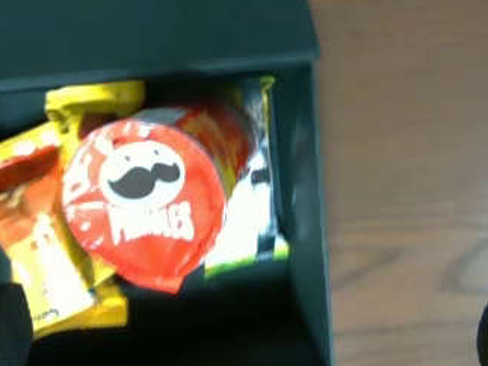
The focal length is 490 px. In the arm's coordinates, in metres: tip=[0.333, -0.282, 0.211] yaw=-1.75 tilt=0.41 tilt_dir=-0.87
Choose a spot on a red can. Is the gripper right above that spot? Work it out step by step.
Red can: pixel (159, 164)
Spot straight below the gripper: (176, 182)
Gap right in the picture ≈ -0.006 m
Gap up in the picture ≈ 0.007 m
Picture right, in the arm's axes = (cos(yaw), sin(yaw)) = (cos(-1.75), sin(-1.75)) = (-0.178, -0.984)
Picture up, in the arm's axes = (-sin(yaw), cos(yaw)) = (0.984, -0.178)
Move = gap right × picture right + gap up × picture up = -0.006 × (-0.178, -0.984) + 0.007 × (0.984, -0.178) = (0.008, 0.005) m
Target = tip + move = (0.333, -0.282) + (0.008, 0.005) = (0.341, -0.277) m
Distance to move = √(0.008² + 0.005²) = 0.009 m
Lined up (within 0.02 m)? 0.009 < 0.02, so yes
